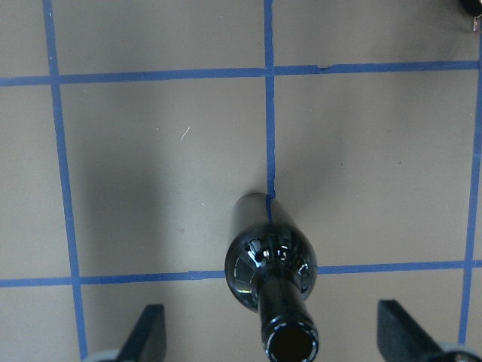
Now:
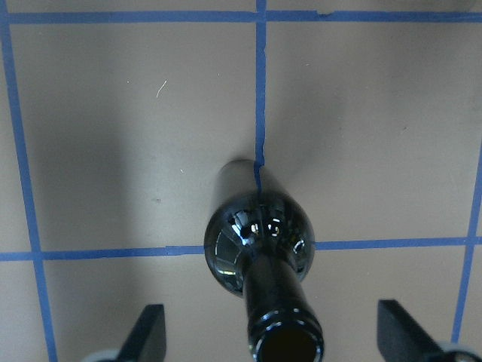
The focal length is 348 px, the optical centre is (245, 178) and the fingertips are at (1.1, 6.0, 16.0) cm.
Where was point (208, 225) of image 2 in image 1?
[228, 251]
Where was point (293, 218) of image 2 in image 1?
[298, 245]
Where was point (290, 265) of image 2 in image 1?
[295, 284]
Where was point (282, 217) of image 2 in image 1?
[289, 244]
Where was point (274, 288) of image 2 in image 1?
[282, 301]
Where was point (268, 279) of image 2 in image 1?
[277, 294]
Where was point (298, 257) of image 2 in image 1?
[302, 278]
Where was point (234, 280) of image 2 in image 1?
[251, 297]
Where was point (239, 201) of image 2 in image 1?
[253, 231]
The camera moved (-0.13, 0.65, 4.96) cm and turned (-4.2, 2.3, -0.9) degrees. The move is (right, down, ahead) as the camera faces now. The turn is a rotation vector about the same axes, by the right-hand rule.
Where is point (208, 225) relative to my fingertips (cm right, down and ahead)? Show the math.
In image 1: (228, 251)
Lens distortion: small
With the camera's turn undone = (228, 251) rotated by (4.2, -2.3, 0.9) degrees = (213, 225)
Parallax in x = 213 - 208 = 5 px, too small to triangulate
Estimated depth ~ 22.6 cm
Right of the camera = (x - centre x) * depth / focal length = (208 - 245) * 22.6 / 348 = -2.4 cm
Down from the camera = (y - centre y) * depth / focal length = (225 - 178) * 22.6 / 348 = 3.1 cm
Offset = (right, down, depth) - fingertips = (-2.4, 3.1, 22.6) - (1.1, 6.0, 16.0) = (-3.5, -2.9, 6.6) cm
Between the fingers? no
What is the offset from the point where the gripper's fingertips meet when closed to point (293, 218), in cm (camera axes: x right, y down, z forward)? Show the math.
In image 1: (298, 245)
Lens distortion: small
With the camera's turn undone = (298, 245) rotated by (4.2, -2.3, 0.9) degrees = (282, 219)
Parallax in x = 282 - 293 = -11 px
Pixels from centre = 282 - 245 = 37 px
Depth = (focal length * move right - pixels from centre * move ahead) / parallax = (348 * (-0.13) - 37 * 4.96) / (-11) = (-45.24 - 183.52) / (-11) = -228.76 / (-11) = 20.8 cm
Right of the camera = (x - centre x) * depth / focal length = (293 - 245) * 20.8 / 348 = 2.9 cm
Down from the camera = (y - centre y) * depth / focal length = (218 - 178) * 20.8 / 348 = 2.4 cm
Offset = (right, down, depth) - fingertips = (2.9, 2.4, 20.8) - (1.1, 6.0, 16.0) = (1.8, -3.6, 4.8) cm
Between the fingers? no
